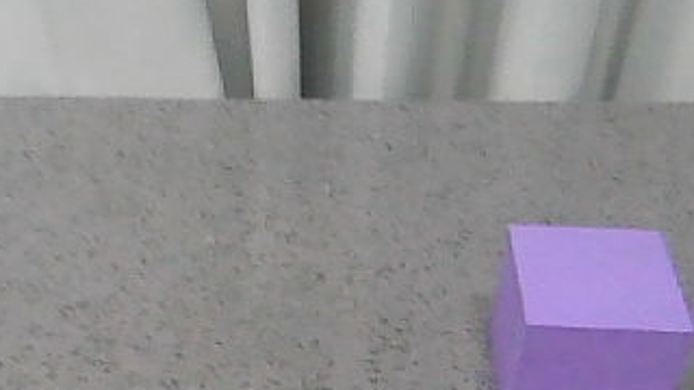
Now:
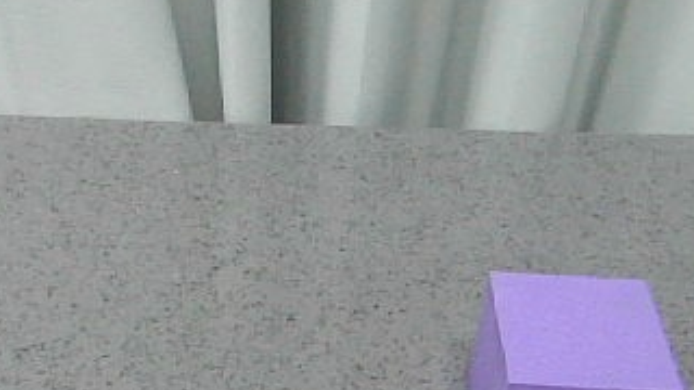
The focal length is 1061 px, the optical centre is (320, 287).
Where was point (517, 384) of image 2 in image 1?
[534, 326]
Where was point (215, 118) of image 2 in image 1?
[247, 94]
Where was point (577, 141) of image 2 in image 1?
[598, 110]
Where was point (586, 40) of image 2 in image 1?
[605, 11]
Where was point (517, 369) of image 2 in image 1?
[534, 312]
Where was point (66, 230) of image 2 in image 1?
[105, 199]
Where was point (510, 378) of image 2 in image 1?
[528, 320]
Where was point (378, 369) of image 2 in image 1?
[403, 322]
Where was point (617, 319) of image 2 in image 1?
[629, 264]
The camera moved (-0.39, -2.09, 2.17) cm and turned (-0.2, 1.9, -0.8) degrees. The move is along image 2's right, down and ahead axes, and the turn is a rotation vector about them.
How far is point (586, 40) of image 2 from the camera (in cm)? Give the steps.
In image 1: (605, 11)
Lens distortion: small
With the camera's turn undone = (605, 11) rotated by (0.2, -1.9, 0.8) degrees = (572, 13)
Disparity in y = 13 − 40 = -27 px
Pixels from centre = 13 − 287 = -274 px
Depth = (focal length × move down − pixels from centre × move ahead) ÷ disparity = (1061 × (-2.09) − (-274) × 2.17) ÷ (-27) = (-2217.49 − (-594.58)) ÷ (-27) = -1622.91 ÷ (-27) = 60.1 cm
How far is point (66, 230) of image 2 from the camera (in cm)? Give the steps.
In image 1: (105, 199)
Lens distortion: small
With the camera's turn undone = (105, 199) rotated by (0.2, -1.9, 0.8) degrees = (69, 191)
Disparity in y = 191 − 230 = -39 px
Pixels from centre = 191 − 287 = -96 px
Depth = (focal length × move down − pixels from centre × move ahead) ÷ disparity = (1061 × (-2.09) − (-96) × 2.17) ÷ (-39) = (-2217.49 − (-208.32)) ÷ (-39) = -2009.17 ÷ (-39) = 51.5 cm
